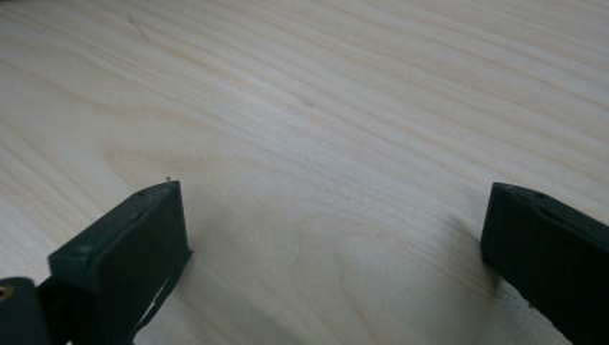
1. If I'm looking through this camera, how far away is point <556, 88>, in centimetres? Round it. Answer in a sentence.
Point <556, 88> is at a depth of 13 cm.
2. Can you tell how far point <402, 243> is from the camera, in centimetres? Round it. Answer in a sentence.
In camera coordinates, point <402, 243> has a depth of 10 cm.
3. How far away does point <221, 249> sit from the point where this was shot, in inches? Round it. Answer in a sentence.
The distance from the camera to point <221, 249> is 4 in.
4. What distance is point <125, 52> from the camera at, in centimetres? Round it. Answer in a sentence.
The distance from the camera to point <125, 52> is 14 cm.
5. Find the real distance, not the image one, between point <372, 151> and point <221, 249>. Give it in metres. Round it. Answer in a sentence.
The distance from point <372, 151> to point <221, 249> is 0.06 m.
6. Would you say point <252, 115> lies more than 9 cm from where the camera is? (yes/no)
yes
